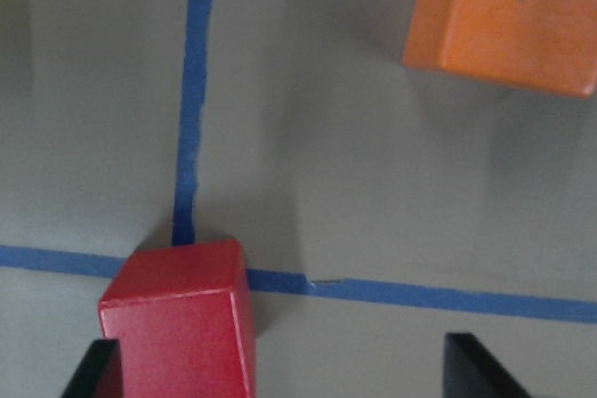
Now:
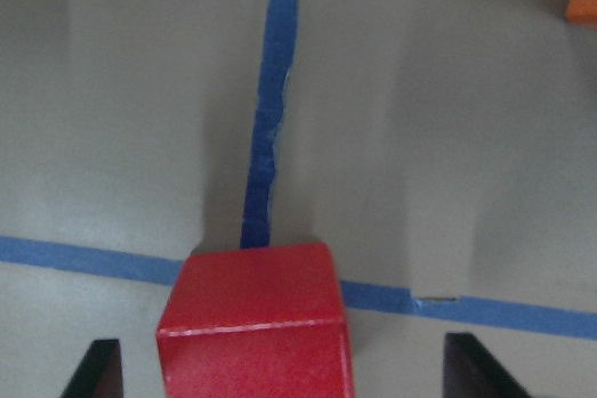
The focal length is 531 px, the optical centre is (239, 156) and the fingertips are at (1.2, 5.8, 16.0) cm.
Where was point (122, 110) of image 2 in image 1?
[76, 141]
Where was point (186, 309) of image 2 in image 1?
[121, 288]
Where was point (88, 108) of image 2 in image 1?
[49, 140]
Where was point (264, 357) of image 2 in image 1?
[177, 320]
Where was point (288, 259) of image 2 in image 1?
[206, 251]
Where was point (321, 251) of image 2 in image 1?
[233, 245]
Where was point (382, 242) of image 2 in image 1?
[281, 237]
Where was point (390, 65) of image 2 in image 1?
[277, 102]
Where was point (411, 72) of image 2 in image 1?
[293, 107]
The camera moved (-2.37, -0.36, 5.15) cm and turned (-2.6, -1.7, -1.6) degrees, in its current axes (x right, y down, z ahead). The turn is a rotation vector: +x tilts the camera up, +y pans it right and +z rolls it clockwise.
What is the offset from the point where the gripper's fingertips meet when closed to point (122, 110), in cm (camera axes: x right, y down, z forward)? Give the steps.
In image 1: (76, 141)
Lens distortion: small
Without the rotation = (76, 141) rotated by (2.6, 1.7, 1.6) degrees = (94, 113)
Parallax in x = 94 - 122 = -28 px
Pixels from centre = 94 - 239 = -145 px
Depth = (focal length * move right - pixels from centre * move ahead) / parallax = (531 * (-2.37) - (-145) * 5.15) / (-28) = (-1258.47 - (-746.75)) / (-28) = -511.72 / (-28) = 18.3 cm
Right of the camera = (x - centre x) * depth / focal length = (122 - 239) * 18.3 / 531 = -4.0 cm
Down from the camera = (y - centre y) * depth / focal length = (110 - 156) * 18.3 / 531 = -1.6 cm
Offset = (right, down, depth) - fingertips = (-4.0, -1.6, 18.3) - (1.2, 5.8, 16.0) = (-5.2, -7.4, 2.3) cm
Between the fingers? no
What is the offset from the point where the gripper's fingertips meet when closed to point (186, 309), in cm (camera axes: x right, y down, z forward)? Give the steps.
In image 1: (121, 288)
Lens distortion: small
Without the rotation = (121, 288) rotated by (2.6, 1.7, 1.6) degrees = (135, 259)
Parallax in x = 135 - 186 = -51 px
Pixels from centre = 135 - 239 = -104 px
Depth = (focal length * move right - pixels from centre * move ahead) / parallax = (531 * (-2.37) - (-104) * 5.15) / (-51) = (-1258.47 - (-535.6)) / (-51) = -722.87 / (-51) = 14.2 cm
Right of the camera = (x - centre x) * depth / focal length = (186 - 239) * 14.2 / 531 = -1.4 cm
Down from the camera = (y - centre y) * depth / focal length = (309 - 156) * 14.2 / 531 = 4.1 cm
Offset = (right, down, depth) - fingertips = (-1.4, 4.1, 14.2) - (1.2, 5.8, 16.0) = (-2.6, -1.7, -1.8) cm
Between the fingers? no
